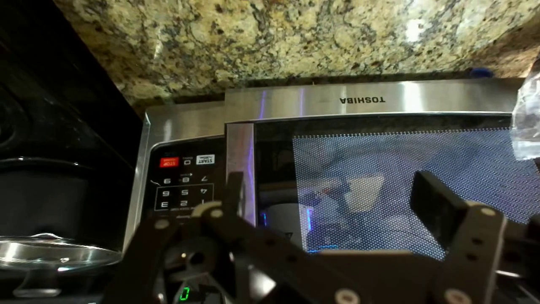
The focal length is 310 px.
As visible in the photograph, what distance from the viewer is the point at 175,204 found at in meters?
0.318

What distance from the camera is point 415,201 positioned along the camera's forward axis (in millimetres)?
158

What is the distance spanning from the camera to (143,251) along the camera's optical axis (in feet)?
0.307

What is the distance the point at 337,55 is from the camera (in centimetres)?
34.8

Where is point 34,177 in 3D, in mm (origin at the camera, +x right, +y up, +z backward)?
(-311, -32, -406)

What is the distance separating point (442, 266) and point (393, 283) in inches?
0.52

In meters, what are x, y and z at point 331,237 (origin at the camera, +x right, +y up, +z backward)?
(0.057, -0.081, -0.294)

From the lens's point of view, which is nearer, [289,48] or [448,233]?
[448,233]

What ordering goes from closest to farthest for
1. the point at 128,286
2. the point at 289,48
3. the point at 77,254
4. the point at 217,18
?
the point at 128,286
the point at 217,18
the point at 289,48
the point at 77,254

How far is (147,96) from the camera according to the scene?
394 mm

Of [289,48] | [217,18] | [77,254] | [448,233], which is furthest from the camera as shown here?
[77,254]

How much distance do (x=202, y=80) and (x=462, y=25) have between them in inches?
11.40

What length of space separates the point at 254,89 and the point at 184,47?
0.288 ft

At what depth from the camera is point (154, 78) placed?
14.39 inches

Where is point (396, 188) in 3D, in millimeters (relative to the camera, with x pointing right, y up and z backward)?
(127, -37, -314)

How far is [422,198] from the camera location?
15.1 centimetres

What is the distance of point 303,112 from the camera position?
342 mm

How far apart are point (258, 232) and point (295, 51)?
0.280 m

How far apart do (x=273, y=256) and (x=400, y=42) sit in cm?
32.3

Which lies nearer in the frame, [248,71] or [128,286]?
[128,286]

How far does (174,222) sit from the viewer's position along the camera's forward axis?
0.360ft

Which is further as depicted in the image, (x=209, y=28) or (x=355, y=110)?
(x=355, y=110)

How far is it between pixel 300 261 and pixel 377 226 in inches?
9.31
